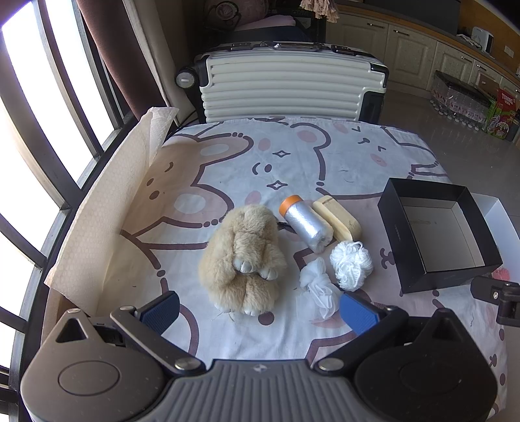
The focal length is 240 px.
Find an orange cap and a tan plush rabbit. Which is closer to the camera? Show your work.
Orange cap: at (289, 201), depth ~ 37.7 cm
Tan plush rabbit: at (240, 264), depth ~ 28.6 cm
Comparison: 28.6 < 37.7
Answer: tan plush rabbit
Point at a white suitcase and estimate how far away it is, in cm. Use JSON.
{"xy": [266, 78], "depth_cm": 50.3}
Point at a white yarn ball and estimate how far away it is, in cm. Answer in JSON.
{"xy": [351, 261], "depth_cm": 30.9}
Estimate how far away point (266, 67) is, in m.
0.48
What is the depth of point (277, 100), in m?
0.56
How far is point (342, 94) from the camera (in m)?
0.53
